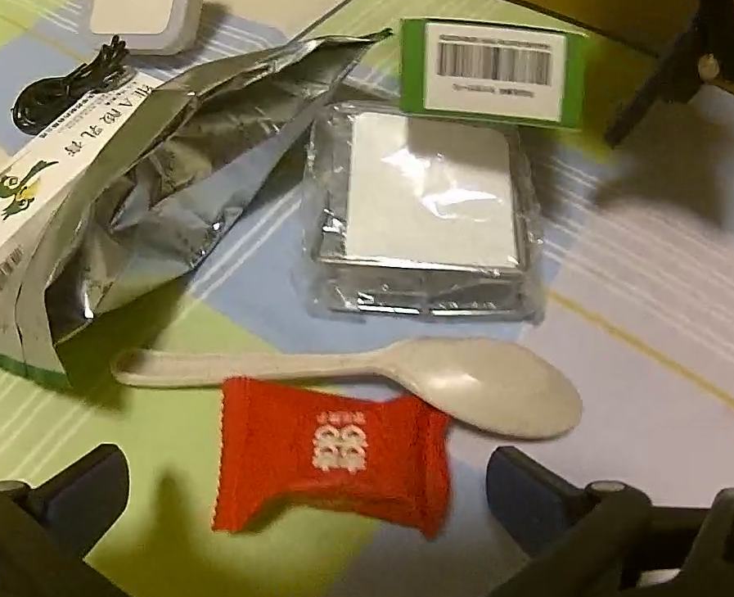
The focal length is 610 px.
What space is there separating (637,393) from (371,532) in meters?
0.098

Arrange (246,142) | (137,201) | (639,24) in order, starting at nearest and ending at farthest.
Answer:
(137,201) → (246,142) → (639,24)

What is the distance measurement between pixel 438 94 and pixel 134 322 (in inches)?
5.09

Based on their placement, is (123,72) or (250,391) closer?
(250,391)

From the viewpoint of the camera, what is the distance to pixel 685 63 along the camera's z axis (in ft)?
0.527

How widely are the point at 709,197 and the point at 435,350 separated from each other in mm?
151

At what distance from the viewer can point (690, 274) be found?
0.213 m

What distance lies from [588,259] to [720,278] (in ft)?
0.187

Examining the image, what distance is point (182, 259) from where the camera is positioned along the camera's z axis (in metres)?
0.210

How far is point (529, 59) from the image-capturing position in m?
0.164

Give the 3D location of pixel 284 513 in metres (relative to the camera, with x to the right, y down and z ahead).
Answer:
(-0.024, 0.063, 0.171)

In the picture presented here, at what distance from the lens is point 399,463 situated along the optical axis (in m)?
0.162

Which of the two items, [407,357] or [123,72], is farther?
[123,72]

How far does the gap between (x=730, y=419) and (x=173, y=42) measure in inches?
11.40

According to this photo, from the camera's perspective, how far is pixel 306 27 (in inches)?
11.96

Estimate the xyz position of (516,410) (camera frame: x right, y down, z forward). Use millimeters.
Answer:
(45, 33, 177)

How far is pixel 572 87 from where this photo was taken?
16.5cm

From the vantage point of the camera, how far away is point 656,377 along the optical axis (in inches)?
7.53

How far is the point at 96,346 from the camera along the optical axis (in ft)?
0.663

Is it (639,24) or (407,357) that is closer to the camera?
(407,357)

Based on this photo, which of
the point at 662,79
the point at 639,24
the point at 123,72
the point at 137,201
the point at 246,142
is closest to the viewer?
the point at 662,79

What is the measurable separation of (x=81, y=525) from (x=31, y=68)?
296mm

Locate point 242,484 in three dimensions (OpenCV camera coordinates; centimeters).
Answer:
(-3.3, 5.1, 15.9)
